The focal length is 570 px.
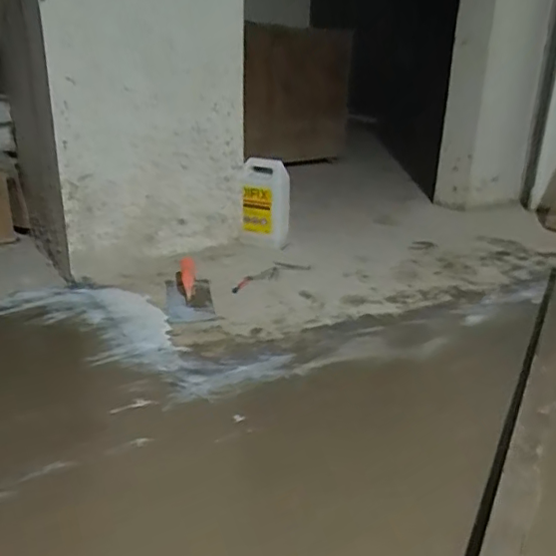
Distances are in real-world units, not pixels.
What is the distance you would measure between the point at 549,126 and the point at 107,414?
6.089 feet

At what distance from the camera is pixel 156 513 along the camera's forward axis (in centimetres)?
85.2

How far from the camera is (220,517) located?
84.9 cm

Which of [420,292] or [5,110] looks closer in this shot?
[420,292]

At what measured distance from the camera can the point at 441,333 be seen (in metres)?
1.302

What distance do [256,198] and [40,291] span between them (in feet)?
2.183

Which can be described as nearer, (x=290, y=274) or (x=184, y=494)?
(x=184, y=494)

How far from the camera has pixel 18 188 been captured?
217.6 cm

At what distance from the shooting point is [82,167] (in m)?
1.547

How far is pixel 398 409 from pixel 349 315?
41.3 centimetres

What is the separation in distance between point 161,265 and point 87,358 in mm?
522

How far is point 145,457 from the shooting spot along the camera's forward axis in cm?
93.5

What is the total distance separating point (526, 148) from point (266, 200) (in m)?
1.086

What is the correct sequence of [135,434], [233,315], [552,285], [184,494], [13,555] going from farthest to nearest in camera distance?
[552,285] → [233,315] → [135,434] → [184,494] → [13,555]

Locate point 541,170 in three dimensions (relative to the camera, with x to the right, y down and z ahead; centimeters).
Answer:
(100.6, -40.9, 219.3)

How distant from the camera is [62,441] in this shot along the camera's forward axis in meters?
0.943

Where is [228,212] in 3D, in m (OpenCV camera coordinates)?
(-0.146, -0.193, 1.702)

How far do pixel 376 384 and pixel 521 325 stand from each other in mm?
453

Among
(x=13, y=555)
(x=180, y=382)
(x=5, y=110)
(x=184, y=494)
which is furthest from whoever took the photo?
(x=5, y=110)

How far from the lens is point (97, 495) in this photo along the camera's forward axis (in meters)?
0.870

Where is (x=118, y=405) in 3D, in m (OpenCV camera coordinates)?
(-0.296, 0.235, 1.064)

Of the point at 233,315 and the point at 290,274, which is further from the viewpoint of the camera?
the point at 290,274

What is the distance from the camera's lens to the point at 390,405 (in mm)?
1039
